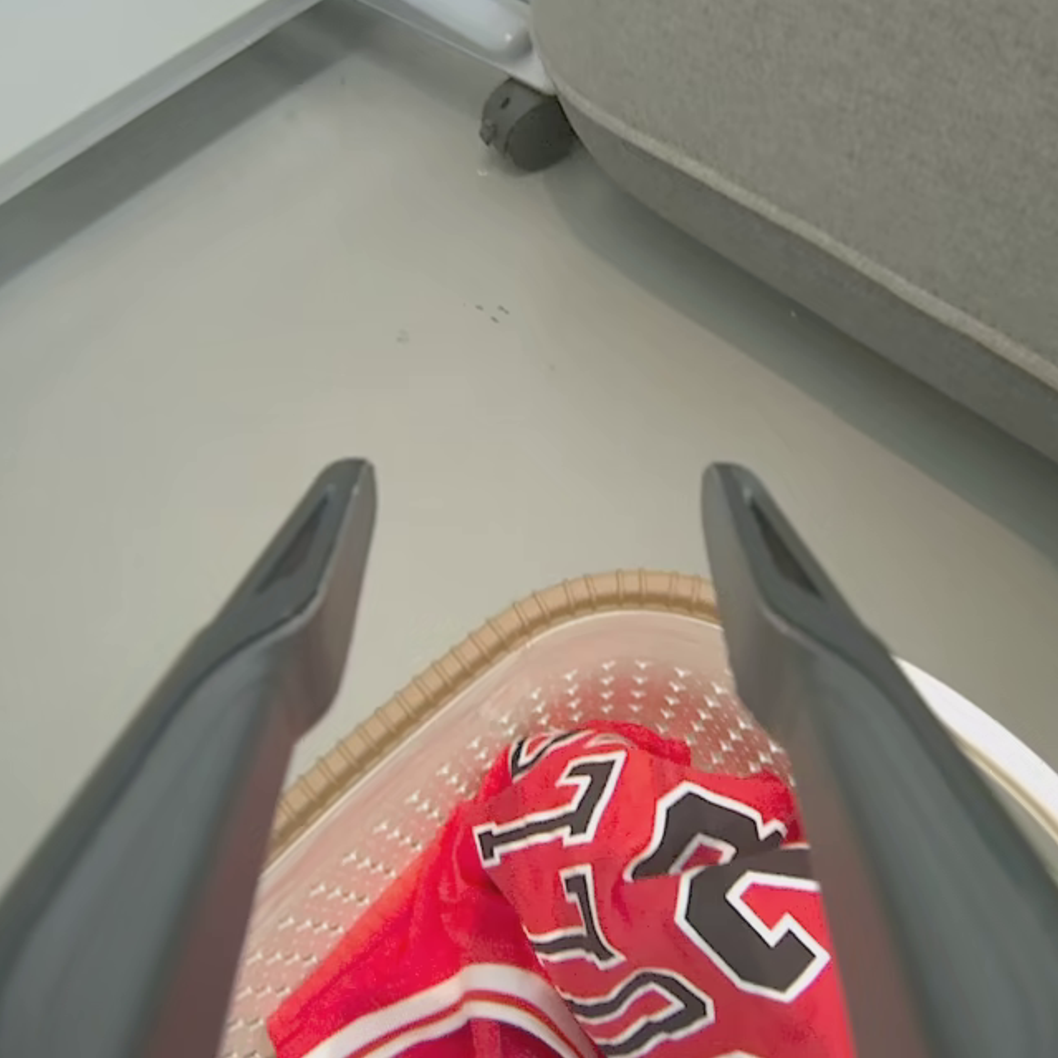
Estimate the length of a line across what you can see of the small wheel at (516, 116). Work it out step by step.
Actual size: about 6.1 cm
Edges: (500, 83), (544, 170)
Size in the image = sqrt((544 - 500)^2 + (170 - 83)^2) = 97 px
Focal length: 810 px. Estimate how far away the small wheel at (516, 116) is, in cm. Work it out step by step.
Distance from the camera = focal length * actual size / size in the image = 810 * 6.1 / 97 = 50.9 cm
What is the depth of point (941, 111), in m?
0.268
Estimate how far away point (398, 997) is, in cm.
27.4
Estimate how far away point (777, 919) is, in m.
0.213
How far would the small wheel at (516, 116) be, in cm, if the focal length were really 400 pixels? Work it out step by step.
Distance from the camera = focal length * actual size / size in the image = 400 * 6.1 / 97 = 25.2 cm
